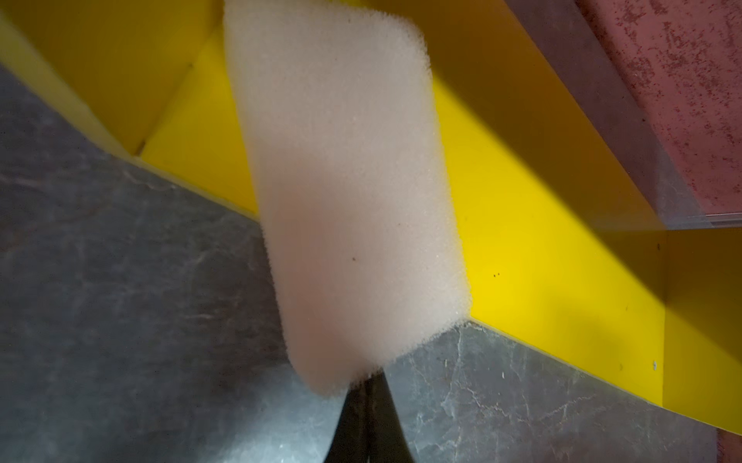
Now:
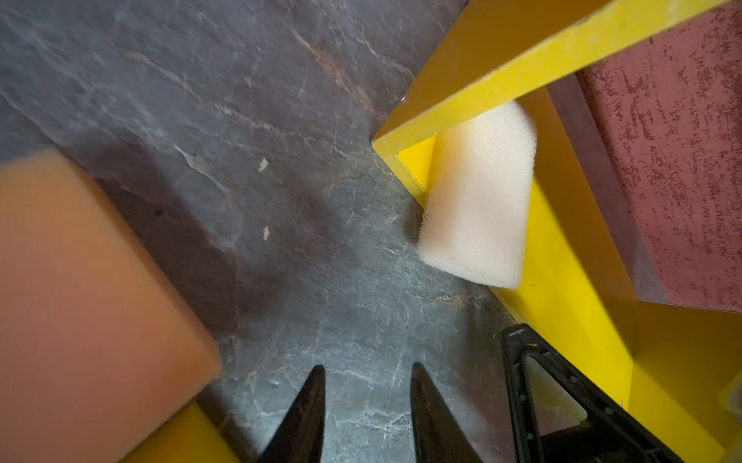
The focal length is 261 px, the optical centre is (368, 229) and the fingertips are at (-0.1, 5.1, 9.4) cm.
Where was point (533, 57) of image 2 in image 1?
out of view
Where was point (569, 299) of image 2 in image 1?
[555, 274]
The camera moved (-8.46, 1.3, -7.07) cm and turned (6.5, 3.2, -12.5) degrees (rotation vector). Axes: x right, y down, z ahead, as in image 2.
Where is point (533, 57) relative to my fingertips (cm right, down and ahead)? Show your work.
In image 1: out of view, so can't triangulate
Estimated depth ≈ 8.0 cm
Right of the camera ≈ 5.1 cm
Down from the camera ≈ -5.0 cm
Offset = (right, down, depth) - fingertips = (5.1, -5.0, 8.0) - (-0.1, 5.1, 9.4) = (5.2, -10.1, -1.4) cm
Between the fingers? no
